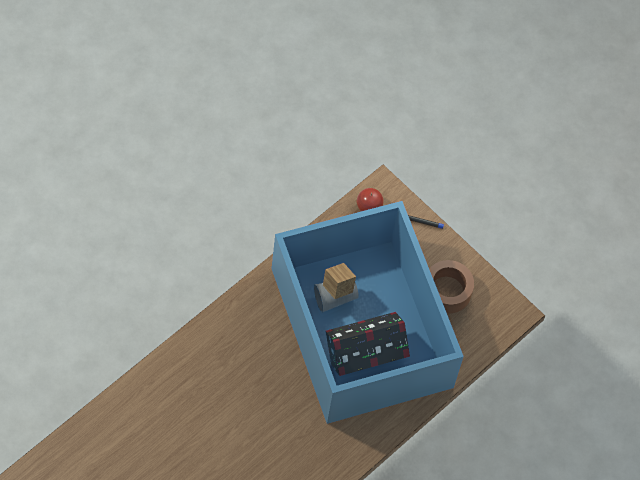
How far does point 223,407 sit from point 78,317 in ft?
3.250

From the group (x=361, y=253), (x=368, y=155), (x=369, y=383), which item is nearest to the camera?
(x=369, y=383)

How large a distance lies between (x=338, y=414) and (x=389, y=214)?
470 millimetres

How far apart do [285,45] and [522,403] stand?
125.3 cm

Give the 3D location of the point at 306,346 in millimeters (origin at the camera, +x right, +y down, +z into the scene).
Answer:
(-30, 235, 4616)

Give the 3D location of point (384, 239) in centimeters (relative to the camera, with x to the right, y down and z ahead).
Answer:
(14.8, -0.1, 481.2)

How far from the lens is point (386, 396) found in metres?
4.588

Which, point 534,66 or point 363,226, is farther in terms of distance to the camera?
point 534,66

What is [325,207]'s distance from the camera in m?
5.703

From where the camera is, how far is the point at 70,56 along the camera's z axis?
19.260 ft

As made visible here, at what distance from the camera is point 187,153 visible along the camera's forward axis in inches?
226.42

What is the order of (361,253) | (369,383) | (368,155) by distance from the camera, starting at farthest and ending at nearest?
1. (368,155)
2. (361,253)
3. (369,383)

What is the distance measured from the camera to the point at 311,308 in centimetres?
474.2

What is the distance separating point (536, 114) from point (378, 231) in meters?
1.266

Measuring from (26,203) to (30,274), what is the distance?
21.5 cm

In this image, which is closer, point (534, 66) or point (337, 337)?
point (337, 337)

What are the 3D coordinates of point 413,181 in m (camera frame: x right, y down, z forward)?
(0.257, -0.161, 5.760)

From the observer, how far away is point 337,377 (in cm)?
466.7

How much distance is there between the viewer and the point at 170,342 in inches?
184.30

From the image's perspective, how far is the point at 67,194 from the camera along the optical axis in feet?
18.589

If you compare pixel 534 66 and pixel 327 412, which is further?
pixel 534 66

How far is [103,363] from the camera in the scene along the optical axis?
544.2cm

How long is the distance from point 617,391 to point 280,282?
1213 millimetres
